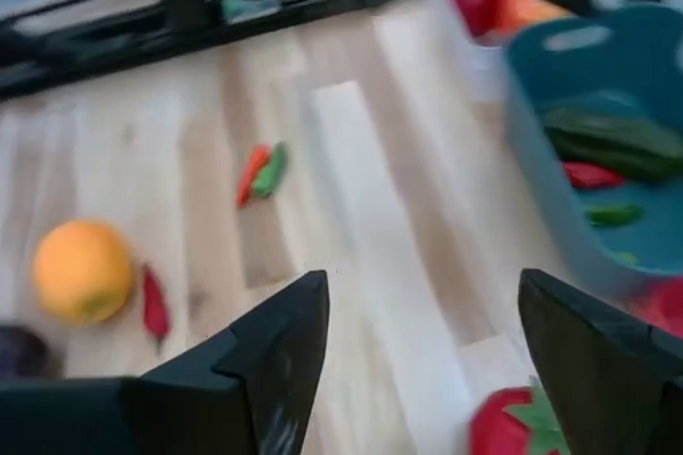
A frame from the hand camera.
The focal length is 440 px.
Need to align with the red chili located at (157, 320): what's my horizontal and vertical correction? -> It needs 17.3cm to the left and 12.1cm down.
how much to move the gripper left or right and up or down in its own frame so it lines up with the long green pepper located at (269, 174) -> It's 10.7cm to the left and 3.8cm down.
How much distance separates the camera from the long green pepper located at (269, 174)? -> Maybe 35.9cm.
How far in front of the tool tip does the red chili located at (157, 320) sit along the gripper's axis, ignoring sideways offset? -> The red chili located at (157, 320) is 16.5cm ahead.
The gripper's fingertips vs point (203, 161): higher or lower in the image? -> In the image, the gripper's fingertips appear lower than point (203, 161).
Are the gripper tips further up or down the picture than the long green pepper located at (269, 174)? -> The gripper tips are further down in the picture.
